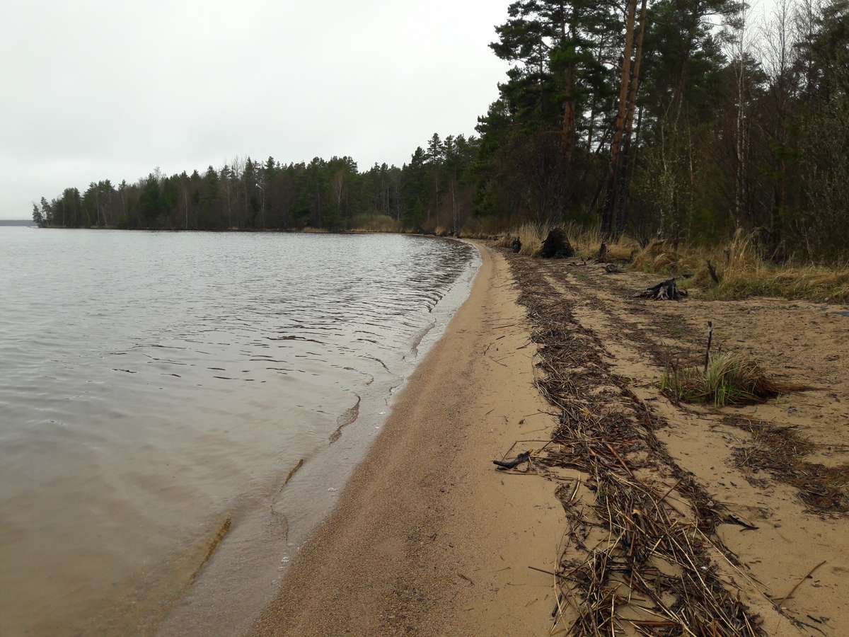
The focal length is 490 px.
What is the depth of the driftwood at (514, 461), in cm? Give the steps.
Edges: (492, 464), (531, 453)
True size: about 28.2 cm
Size in the image = sqrt((531 - 492)^2 + (464 - 453)^2) = 41 px
Distance = focal length * true size / size in the image = 490 * 28.2 / 41 = 337.0 cm
